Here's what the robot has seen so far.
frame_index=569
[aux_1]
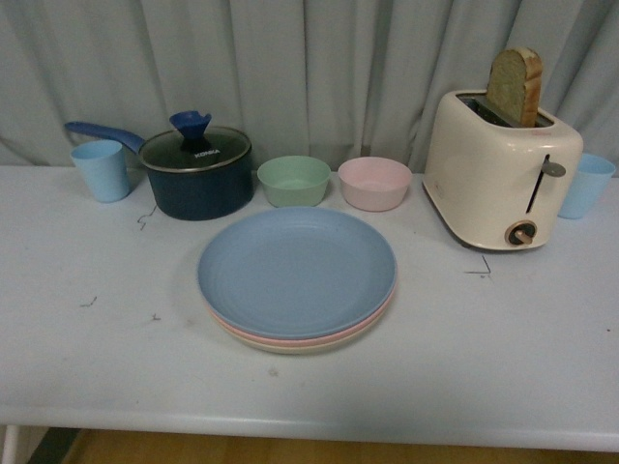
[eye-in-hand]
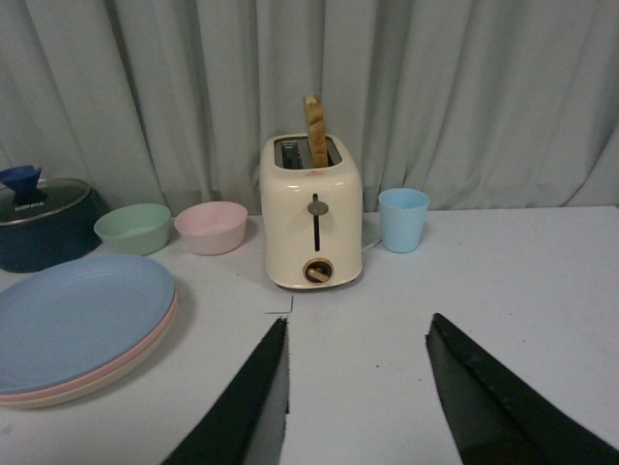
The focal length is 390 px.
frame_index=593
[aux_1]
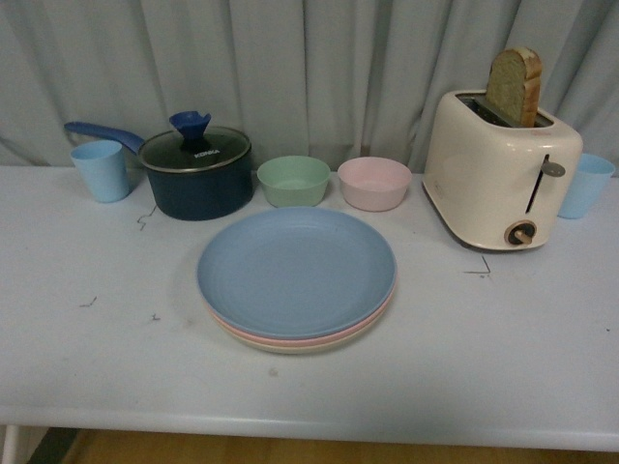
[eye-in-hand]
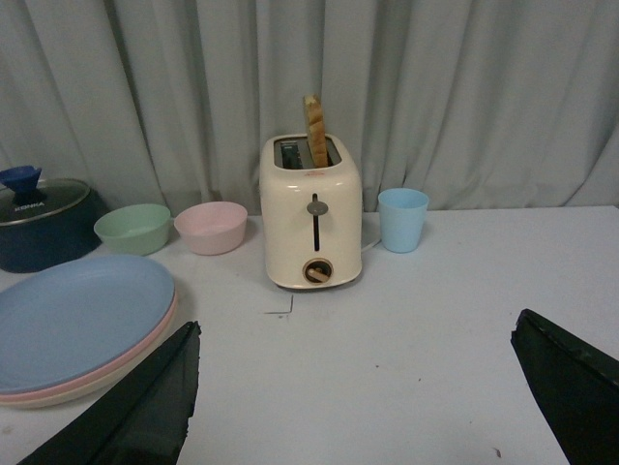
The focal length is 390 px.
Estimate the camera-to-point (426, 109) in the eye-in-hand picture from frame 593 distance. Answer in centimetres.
60.5 cm
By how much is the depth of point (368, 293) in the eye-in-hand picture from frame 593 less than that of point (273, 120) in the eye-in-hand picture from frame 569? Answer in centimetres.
8.9 cm
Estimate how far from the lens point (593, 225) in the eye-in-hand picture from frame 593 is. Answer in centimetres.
66.5 cm
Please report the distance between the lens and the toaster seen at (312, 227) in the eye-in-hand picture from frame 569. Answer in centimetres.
46.9 cm
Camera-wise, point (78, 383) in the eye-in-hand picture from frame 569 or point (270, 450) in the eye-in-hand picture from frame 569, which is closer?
point (270, 450) in the eye-in-hand picture from frame 569
